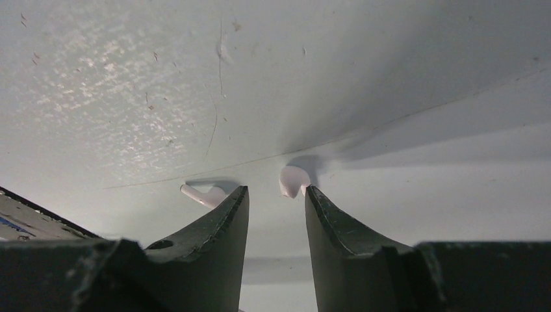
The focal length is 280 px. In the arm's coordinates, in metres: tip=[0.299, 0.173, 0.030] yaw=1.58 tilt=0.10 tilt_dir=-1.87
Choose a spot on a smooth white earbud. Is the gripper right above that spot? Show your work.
Smooth white earbud: pixel (293, 175)
Where the gripper would land: (279, 164)
Error right in the image ≈ 0.008 m
Error up in the image ≈ -0.003 m
Image right, in the arm's axes = (cos(yaw), sin(yaw)) = (cos(1.58), sin(1.58)) = (-0.009, 1.000)
Image up, in the arm's axes = (-sin(yaw), cos(yaw)) = (-1.000, -0.009)
Move = error right * image right + error up * image up = 0.008 * (-0.009, 1.000) + (-0.003) * (-1.000, -0.009) = (0.003, 0.008) m
New position = tip + move = (0.299, 0.173) + (0.003, 0.008) = (0.302, 0.181) m
Length of the move = sqrt(0.003^2 + 0.008^2) = 0.009 m
Lined up (within 0.02 m)? 0.009 < 0.02, so yes
